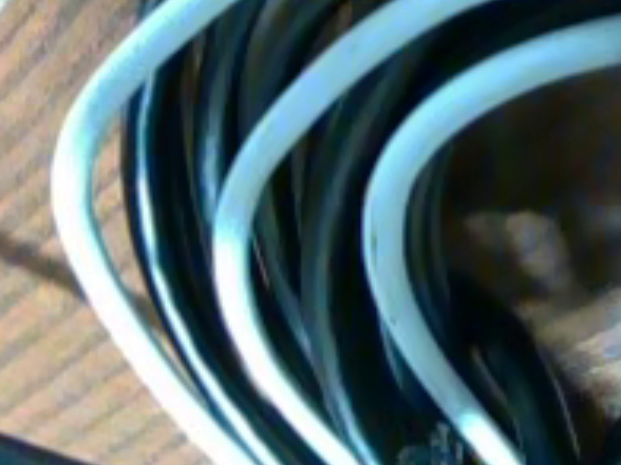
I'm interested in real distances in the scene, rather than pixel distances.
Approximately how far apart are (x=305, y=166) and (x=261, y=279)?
0.014 m

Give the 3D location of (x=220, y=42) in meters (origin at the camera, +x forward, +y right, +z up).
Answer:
(0.091, -0.007, 0.016)

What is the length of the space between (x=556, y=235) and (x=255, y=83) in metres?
0.033

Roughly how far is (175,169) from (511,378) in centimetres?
3.8

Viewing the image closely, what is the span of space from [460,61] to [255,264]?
0.107 ft

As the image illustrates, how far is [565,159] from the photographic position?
0.095 m

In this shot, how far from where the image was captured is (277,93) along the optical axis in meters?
0.088

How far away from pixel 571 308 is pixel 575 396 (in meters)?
0.012

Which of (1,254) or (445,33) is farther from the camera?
(1,254)

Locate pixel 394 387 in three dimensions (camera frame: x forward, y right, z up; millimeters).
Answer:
(103, 9, -15)

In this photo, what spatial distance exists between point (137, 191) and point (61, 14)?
0.079ft

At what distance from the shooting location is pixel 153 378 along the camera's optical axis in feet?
0.383

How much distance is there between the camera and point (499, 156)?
9.8 centimetres

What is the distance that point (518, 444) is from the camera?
0.098 m

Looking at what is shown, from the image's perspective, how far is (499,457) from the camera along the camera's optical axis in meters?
0.098

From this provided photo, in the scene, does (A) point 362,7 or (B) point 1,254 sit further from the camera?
(B) point 1,254

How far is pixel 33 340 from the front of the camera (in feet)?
0.498

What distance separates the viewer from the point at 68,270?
0.459 feet

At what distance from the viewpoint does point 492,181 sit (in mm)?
100

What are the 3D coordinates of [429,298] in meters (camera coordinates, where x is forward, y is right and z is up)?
(0.096, 0.011, -0.006)
